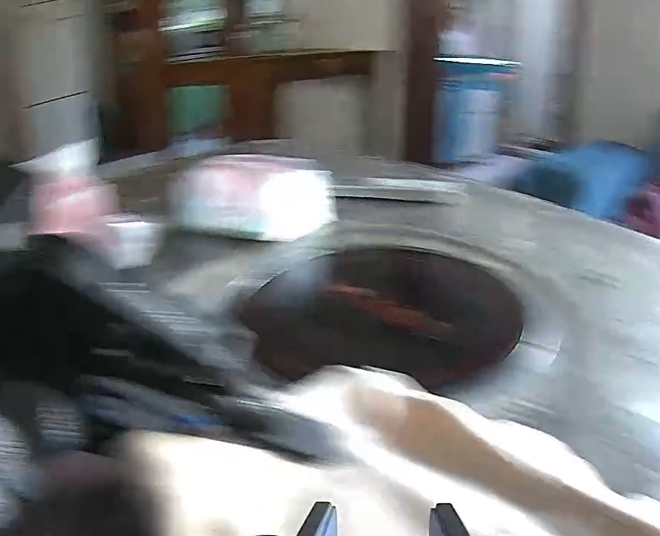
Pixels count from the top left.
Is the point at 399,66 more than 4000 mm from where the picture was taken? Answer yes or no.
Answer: No
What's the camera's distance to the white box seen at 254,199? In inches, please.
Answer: 20.0 in
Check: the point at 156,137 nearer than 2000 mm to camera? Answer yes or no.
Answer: No
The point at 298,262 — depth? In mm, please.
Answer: 492 mm
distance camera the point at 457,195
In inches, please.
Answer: 25.7 in
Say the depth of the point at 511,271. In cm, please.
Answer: 46.7 cm
